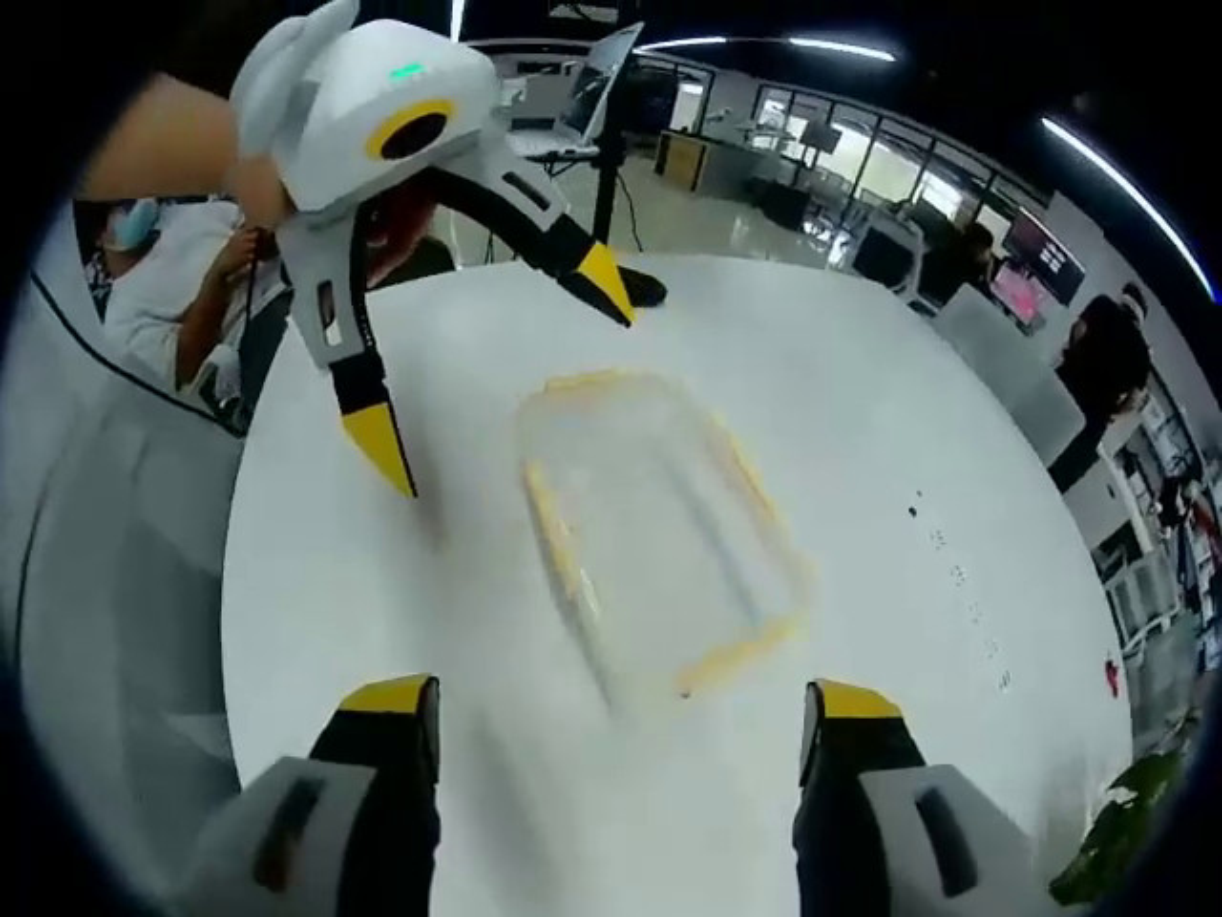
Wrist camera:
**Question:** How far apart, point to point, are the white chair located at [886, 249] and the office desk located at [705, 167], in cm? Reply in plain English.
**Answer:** Straight-line distance, the white chair located at [886, 249] to the office desk located at [705, 167]: 205.7 cm.

